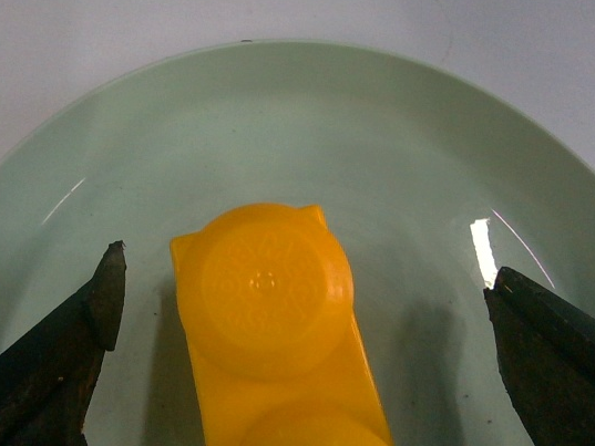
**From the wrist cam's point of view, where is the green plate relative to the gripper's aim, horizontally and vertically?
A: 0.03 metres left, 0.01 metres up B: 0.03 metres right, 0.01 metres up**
B

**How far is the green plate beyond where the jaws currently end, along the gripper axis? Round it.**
0.04 metres

